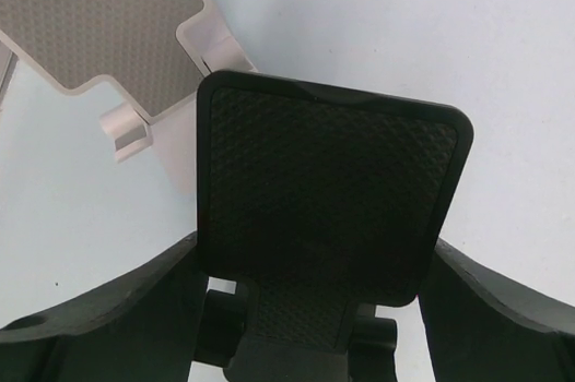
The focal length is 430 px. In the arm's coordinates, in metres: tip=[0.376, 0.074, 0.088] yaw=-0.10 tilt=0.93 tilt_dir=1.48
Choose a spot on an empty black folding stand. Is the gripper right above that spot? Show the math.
Empty black folding stand: at (330, 188)
Spot straight below the gripper: (312, 229)
Error right in the image ≈ 0.007 m
Error up in the image ≈ 0.014 m
Image right, in the arm's axes = (cos(yaw), sin(yaw)) = (cos(-0.10), sin(-0.10)) = (0.995, -0.100)
Image up, in the arm's axes = (-sin(yaw), cos(yaw)) = (0.100, 0.995)
Move = error right * image right + error up * image up = 0.007 * (0.995, -0.100) + 0.014 * (0.100, 0.995) = (0.008, 0.013) m
New position = tip + move = (0.376, 0.074) + (0.008, 0.013) = (0.384, 0.087) m
Distance to move = sqrt(0.008^2 + 0.013^2) = 0.015 m
Lined up (within 0.02 m)? 0.015 < 0.02, so yes
